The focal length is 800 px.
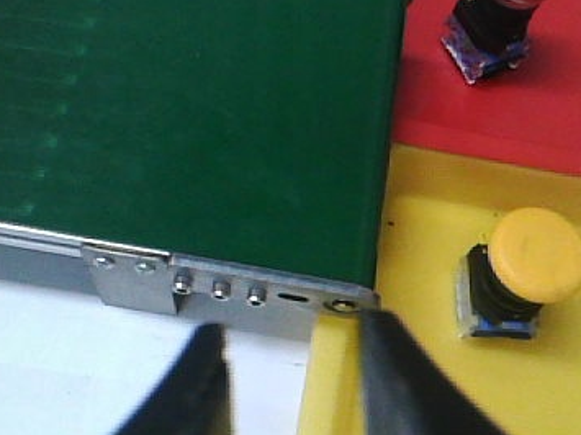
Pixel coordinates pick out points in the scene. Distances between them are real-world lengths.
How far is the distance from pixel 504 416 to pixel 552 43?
0.203 meters

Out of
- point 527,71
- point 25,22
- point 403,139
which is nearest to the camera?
point 25,22

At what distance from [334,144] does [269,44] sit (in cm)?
5.5

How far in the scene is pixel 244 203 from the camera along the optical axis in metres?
0.312

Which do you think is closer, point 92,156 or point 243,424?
point 92,156

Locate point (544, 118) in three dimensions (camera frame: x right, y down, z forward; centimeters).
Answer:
(13.1, -5.1, 41.4)

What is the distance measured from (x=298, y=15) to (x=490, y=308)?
0.491ft

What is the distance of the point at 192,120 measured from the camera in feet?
1.065

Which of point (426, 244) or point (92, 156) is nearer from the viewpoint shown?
point (92, 156)

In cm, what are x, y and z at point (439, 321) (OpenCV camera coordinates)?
(6.8, 4.7, 37.2)

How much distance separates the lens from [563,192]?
1.236ft

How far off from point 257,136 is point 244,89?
0.023 metres

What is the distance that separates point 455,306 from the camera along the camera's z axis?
37.5 centimetres

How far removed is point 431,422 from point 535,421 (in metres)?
0.293

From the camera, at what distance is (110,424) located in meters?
0.345

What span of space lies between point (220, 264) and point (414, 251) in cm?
11.9

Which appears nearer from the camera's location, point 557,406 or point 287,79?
point 287,79

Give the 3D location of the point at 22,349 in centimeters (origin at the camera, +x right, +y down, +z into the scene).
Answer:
(-11.6, 5.7, 35.4)

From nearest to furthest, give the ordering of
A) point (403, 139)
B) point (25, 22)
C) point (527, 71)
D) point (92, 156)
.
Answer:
1. point (92, 156)
2. point (25, 22)
3. point (403, 139)
4. point (527, 71)

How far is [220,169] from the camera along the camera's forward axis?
31.7 centimetres

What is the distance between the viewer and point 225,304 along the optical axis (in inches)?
14.43

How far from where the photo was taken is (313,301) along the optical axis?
12.26 inches

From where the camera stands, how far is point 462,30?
405mm
